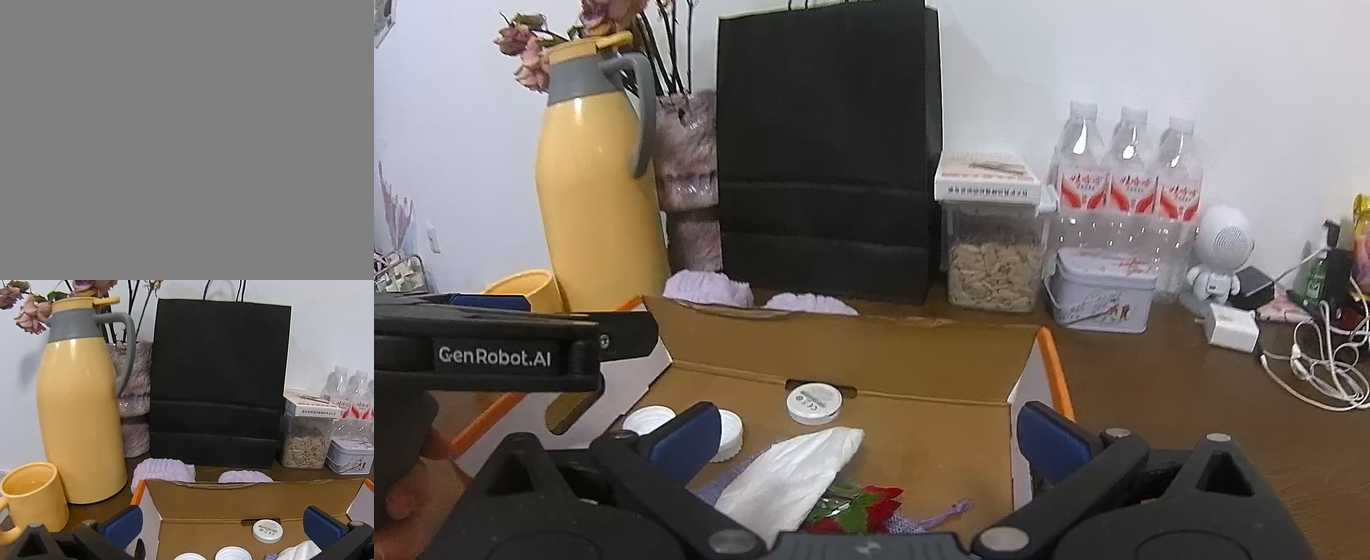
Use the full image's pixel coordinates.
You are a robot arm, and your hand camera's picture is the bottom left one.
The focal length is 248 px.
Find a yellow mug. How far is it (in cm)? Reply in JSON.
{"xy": [32, 500], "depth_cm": 23.1}
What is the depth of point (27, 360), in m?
0.489
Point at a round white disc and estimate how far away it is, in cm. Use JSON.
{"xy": [267, 531], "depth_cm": 31.0}
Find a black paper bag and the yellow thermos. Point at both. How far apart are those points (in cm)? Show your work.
Black paper bag: at (220, 382), depth: about 44.0 cm
Yellow thermos: at (80, 415), depth: about 29.4 cm
Gap across the image: about 20.3 cm
Depth gap = 44.0 - 29.4 = 14.6 cm
Distance = sqrt(gap across the image^2 + depth gap^2) = sqrt(20.3^2 + 14.6^2) = 25.0 cm
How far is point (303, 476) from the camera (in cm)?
48.1
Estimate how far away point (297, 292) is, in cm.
46.1
